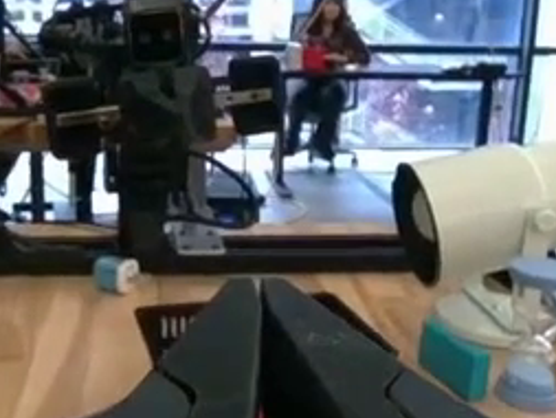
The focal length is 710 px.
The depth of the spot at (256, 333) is 0.09m.
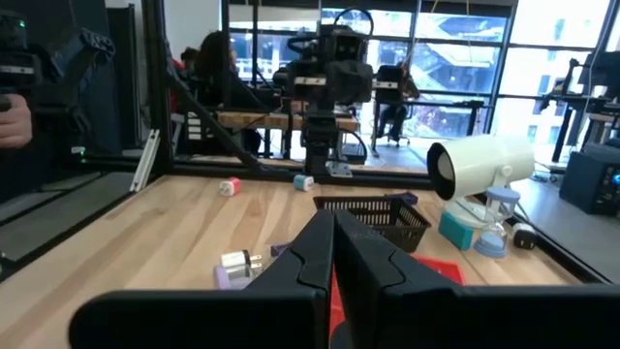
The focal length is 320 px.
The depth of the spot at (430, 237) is 0.52m.
